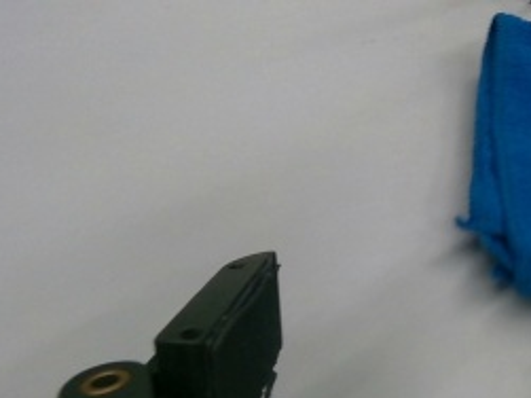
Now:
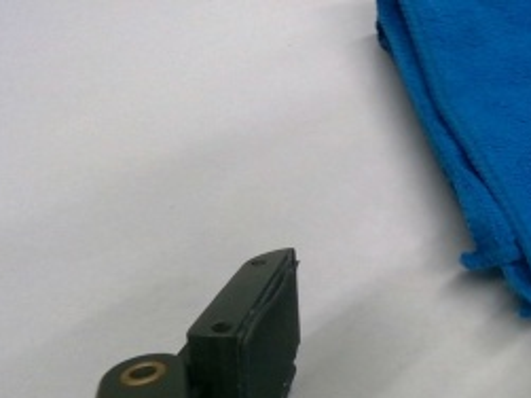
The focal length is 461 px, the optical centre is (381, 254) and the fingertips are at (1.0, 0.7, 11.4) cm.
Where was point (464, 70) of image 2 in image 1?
[529, 108]
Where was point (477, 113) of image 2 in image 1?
[522, 139]
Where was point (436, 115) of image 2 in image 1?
[489, 132]
